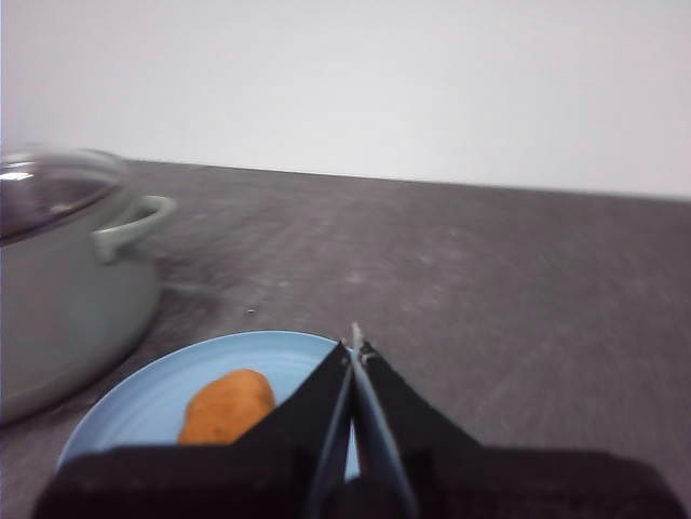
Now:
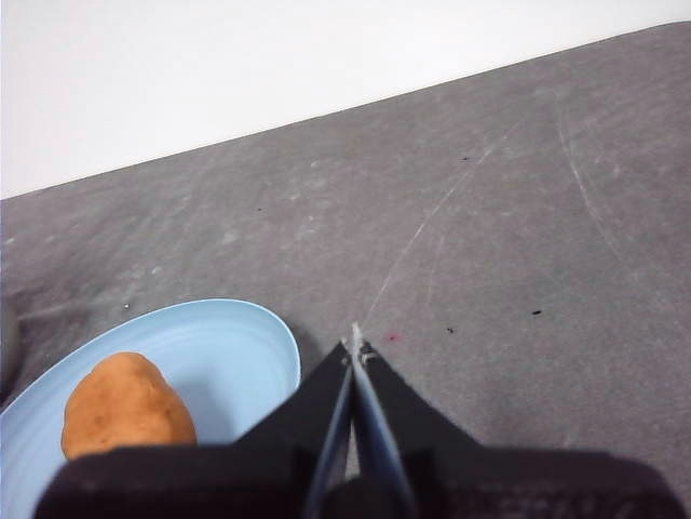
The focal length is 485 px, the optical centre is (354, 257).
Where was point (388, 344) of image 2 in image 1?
hidden
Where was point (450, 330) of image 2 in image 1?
hidden
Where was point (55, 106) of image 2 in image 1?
[242, 102]
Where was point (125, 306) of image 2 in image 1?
[250, 310]
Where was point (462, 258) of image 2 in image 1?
[587, 396]
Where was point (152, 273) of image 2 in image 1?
[280, 286]
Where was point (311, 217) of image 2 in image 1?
[438, 288]
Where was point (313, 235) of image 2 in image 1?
[436, 307]
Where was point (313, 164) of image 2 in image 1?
[452, 232]
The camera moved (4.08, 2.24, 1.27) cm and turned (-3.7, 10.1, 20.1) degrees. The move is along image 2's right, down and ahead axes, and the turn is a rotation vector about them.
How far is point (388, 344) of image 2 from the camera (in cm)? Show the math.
Match in image 1: hidden, so can't triangulate
Estimated depth ~ 30.7 cm
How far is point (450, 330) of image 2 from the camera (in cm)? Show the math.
Match in image 1: hidden, so can't triangulate
Estimated depth ~ 30.3 cm
